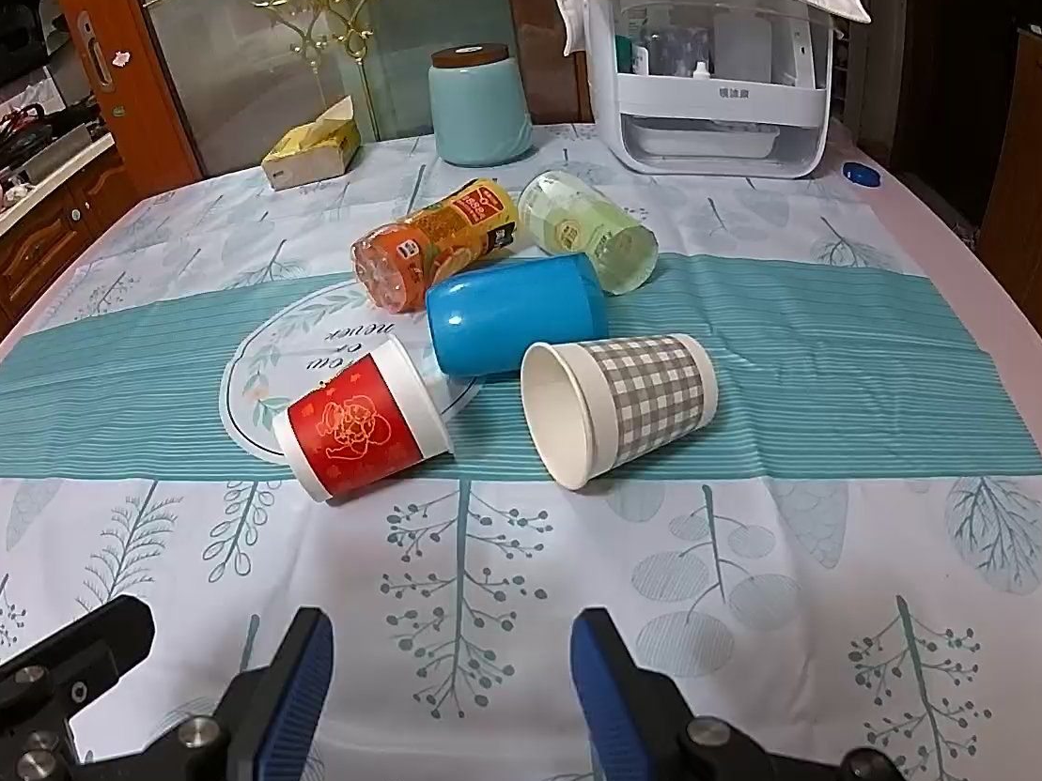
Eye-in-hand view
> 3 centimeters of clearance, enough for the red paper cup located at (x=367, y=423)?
no
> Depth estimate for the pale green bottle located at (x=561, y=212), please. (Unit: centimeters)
37.8 centimeters
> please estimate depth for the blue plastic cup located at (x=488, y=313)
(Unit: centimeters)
31.6 centimeters
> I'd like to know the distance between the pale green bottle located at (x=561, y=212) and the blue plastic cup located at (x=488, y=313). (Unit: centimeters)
12.8 centimeters
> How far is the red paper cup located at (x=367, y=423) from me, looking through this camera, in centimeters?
27.2 centimeters
